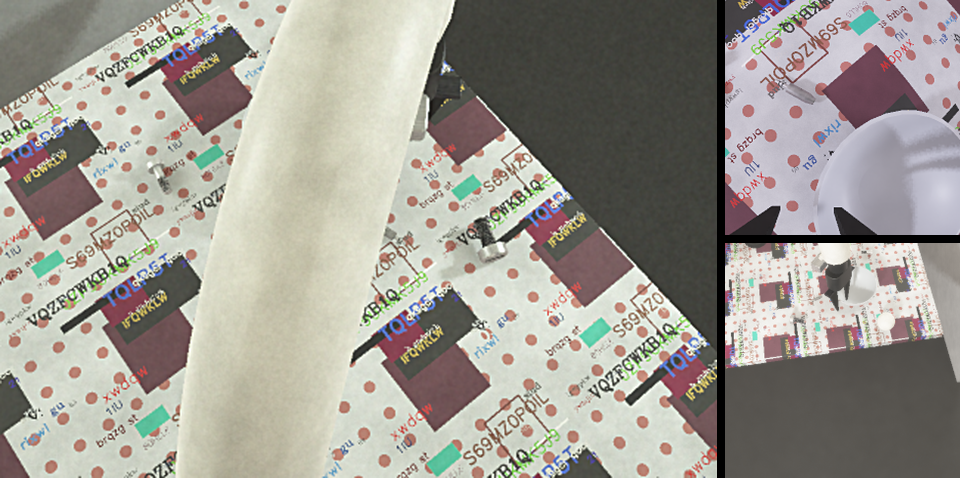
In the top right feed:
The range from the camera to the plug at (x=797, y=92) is 18.3cm.
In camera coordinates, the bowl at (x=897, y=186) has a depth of 20.1cm.
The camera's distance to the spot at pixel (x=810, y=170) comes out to 19.2cm.
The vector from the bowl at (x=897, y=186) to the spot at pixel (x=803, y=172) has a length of 9.5cm.
